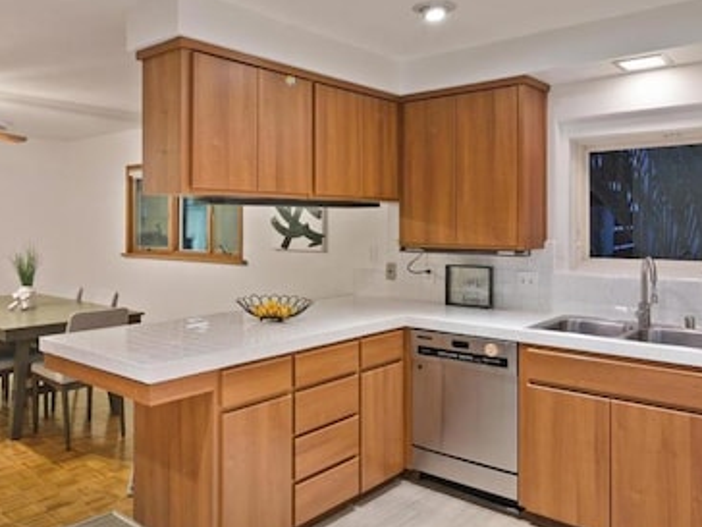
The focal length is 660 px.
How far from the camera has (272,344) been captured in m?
2.65

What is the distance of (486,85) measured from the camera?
3.52 meters

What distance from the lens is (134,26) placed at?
2.93 metres

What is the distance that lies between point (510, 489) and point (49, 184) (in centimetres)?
621

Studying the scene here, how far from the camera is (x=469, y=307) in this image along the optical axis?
12.3ft

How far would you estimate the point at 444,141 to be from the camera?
12.2 feet

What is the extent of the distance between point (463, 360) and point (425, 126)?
1369 millimetres

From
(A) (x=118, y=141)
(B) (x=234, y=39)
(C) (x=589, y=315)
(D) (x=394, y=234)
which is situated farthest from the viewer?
(A) (x=118, y=141)

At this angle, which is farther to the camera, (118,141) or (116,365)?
(118,141)

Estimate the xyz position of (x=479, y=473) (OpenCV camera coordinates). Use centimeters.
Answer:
(62, 102, 318)

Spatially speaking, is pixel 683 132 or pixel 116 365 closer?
pixel 116 365

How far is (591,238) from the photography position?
3.69 m

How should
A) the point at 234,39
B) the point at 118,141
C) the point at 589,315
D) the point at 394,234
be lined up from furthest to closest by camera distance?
1. the point at 118,141
2. the point at 394,234
3. the point at 589,315
4. the point at 234,39

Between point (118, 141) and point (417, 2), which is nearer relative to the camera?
point (417, 2)

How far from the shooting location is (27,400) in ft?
15.5

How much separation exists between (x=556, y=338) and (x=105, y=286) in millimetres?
5323

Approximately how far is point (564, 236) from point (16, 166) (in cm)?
589

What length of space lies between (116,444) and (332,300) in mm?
1647

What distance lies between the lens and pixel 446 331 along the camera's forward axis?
3253mm

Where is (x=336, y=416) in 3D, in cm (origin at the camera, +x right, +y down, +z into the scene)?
(-7, 70, 301)

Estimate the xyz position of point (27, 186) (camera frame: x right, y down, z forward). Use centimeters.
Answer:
(-352, -83, 714)

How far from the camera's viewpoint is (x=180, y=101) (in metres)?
2.73

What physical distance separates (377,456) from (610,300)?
1435 millimetres
